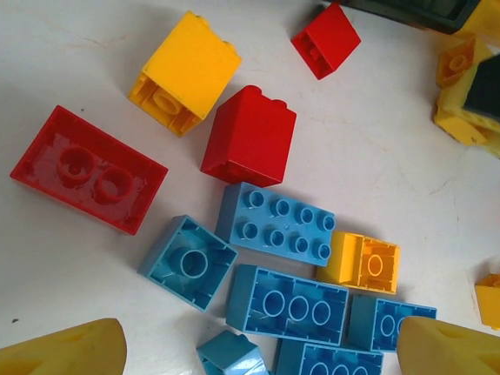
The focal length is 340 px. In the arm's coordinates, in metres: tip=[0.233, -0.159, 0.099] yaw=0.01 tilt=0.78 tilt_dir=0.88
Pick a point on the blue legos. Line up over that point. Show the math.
Blue legos: pixel (290, 304)
Going straight down, the gripper lands at: (177, 302)
Gap right in the image ≈ 0.057 m
Gap up in the image ≈ -0.005 m
Image right, in the arm's axes = (cos(yaw), sin(yaw)) = (cos(0.01), sin(0.01)) = (1.000, 0.010)
Image up, in the arm's axes = (-sin(yaw), cos(yaw)) = (-0.010, 1.000)
Move = gap right * image right + gap up * image up = 0.057 * (1.000, 0.010) + (-0.005) * (-0.010, 1.000) = (0.057, -0.004) m
New position = tip + move = (0.233, -0.159) + (0.057, -0.004) = (0.290, -0.163) m
Length of the move = sqrt(0.057^2 + (-0.004)^2) = 0.057 m
Lined up before the move (within 0.02 m)? 0.057 >= 0.02, so no
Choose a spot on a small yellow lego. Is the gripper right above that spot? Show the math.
Small yellow lego: pixel (365, 263)
Going straight down, the gripper lands at: (177, 302)
Gap right in the image ≈ 0.116 m
Gap up in the image ≈ 0.014 m
Image right, in the arm's axes = (cos(yaw), sin(yaw)) = (cos(0.01), sin(0.01)) = (1.000, 0.010)
Image up, in the arm's axes = (-sin(yaw), cos(yaw)) = (-0.010, 1.000)
Move = gap right * image right + gap up * image up = 0.116 * (1.000, 0.010) + 0.014 * (-0.010, 1.000) = (0.116, 0.015) m
New position = tip + move = (0.233, -0.159) + (0.116, 0.015) = (0.349, -0.144) m
Length of the move = sqrt(0.116^2 + 0.015^2) = 0.117 m
Lined up (within 0.02 m)? 0.117 >= 0.02, so no
